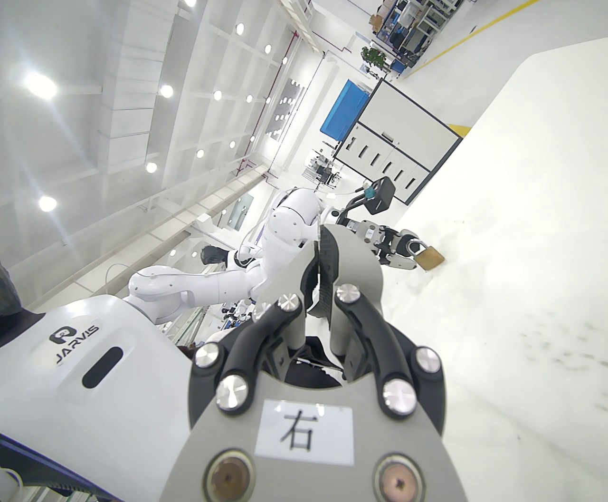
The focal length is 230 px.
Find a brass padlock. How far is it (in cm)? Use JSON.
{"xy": [429, 258], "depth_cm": 40.1}
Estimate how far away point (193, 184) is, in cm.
511.2
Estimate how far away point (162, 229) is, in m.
4.52
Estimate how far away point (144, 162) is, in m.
3.78
